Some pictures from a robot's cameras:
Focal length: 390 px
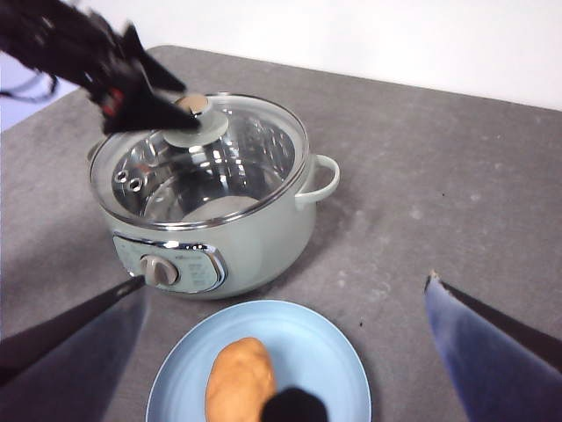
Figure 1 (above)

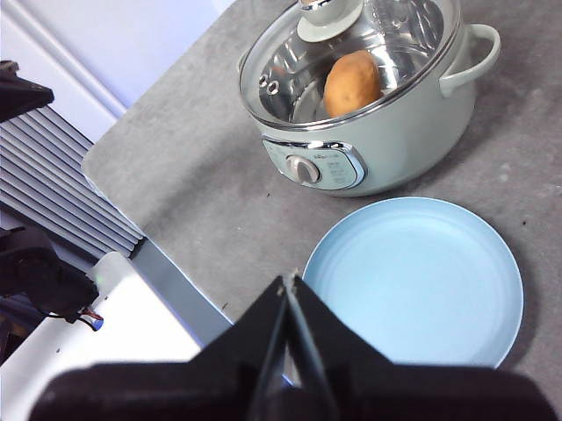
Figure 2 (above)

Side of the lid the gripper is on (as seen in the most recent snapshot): left
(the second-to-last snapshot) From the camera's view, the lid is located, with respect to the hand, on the left.
